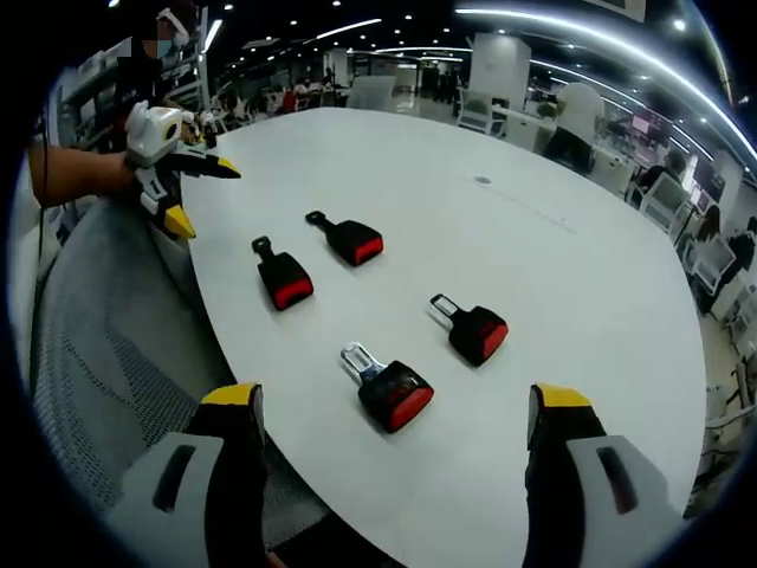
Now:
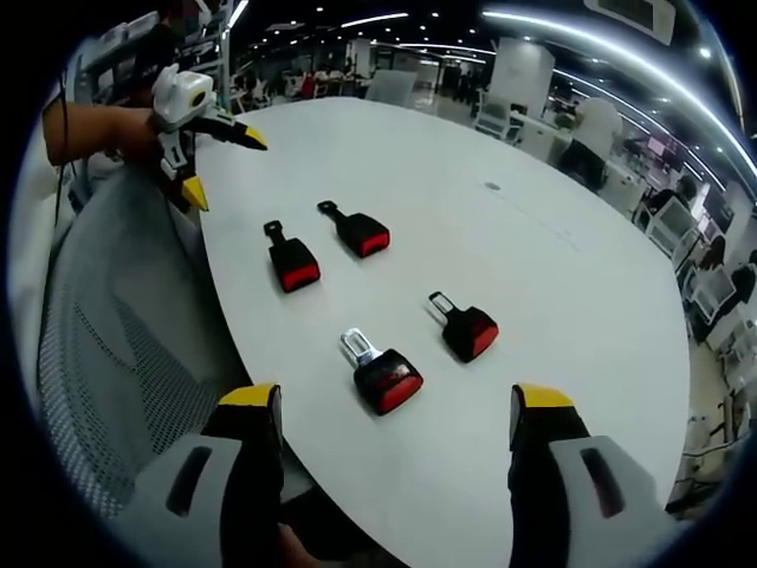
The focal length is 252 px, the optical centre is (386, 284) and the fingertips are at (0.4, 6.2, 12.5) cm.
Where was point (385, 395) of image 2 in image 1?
[394, 411]
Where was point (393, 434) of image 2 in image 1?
[404, 451]
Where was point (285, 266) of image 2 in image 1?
[276, 283]
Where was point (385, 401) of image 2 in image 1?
[394, 418]
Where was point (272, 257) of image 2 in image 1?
[262, 274]
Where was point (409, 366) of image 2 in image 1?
[417, 377]
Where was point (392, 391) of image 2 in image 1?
[401, 406]
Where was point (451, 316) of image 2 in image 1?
[456, 319]
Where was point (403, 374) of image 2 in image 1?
[412, 387]
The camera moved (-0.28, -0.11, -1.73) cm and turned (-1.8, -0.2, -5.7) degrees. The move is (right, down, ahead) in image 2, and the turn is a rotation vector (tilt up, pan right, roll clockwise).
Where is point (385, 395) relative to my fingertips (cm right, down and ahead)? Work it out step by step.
In image 1: (394, 411)
Lens distortion: small
Corrected for the turn = (394, 411) rotated by (1.8, 0.2, 5.7) degrees = (383, 401)
Parallax in y = 401 - 395 = 6 px, too small to triangulate
Depth ≈ 20.5 cm
Right of the camera ≈ -0.1 cm
Down from the camera ≈ 9.6 cm
Offset = (right, down, depth) - fingertips = (-0.1, 9.6, 20.5) - (0.4, 6.2, 12.5) = (-0.5, 3.4, 8.0) cm
Between the fingers? no
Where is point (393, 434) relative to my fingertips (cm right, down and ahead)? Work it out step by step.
In image 1: (404, 451)
Lens distortion: too large to triangulate
Depth ≈ 20.0 cm
Right of the camera ≈ 0.6 cm
Down from the camera ≈ 13.7 cm
Offset = (right, down, depth) - fingertips = (0.6, 13.7, 20.0) - (0.4, 6.2, 12.5) = (0.2, 7.5, 7.5) cm
Between the fingers? no
